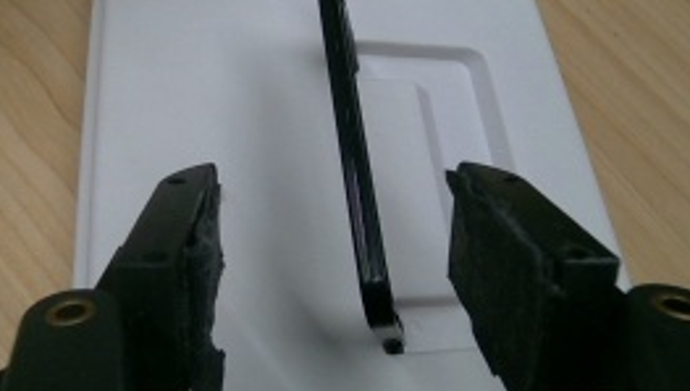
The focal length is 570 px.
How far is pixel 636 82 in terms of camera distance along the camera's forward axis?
0.935 feet

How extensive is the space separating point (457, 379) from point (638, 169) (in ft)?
0.484

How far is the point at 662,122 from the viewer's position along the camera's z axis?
0.916ft

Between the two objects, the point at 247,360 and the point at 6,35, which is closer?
the point at 247,360

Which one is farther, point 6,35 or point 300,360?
point 6,35

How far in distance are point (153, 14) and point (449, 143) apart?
0.375ft

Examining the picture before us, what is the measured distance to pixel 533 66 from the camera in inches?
9.15

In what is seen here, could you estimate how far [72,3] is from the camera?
8.34 inches

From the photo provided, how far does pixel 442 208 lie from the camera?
19.5 centimetres

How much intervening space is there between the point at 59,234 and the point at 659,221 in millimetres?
238

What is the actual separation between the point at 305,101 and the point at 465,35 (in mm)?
76

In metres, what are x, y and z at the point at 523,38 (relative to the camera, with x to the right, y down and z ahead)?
(0.072, -0.064, 0.237)

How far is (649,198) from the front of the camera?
0.258 meters

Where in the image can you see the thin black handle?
[350, 161]

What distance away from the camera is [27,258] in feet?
0.567

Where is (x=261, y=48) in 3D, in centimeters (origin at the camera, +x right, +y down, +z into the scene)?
(-3.0, -5.2, 19.7)

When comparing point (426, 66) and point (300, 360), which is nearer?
point (300, 360)

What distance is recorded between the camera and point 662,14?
0.312m
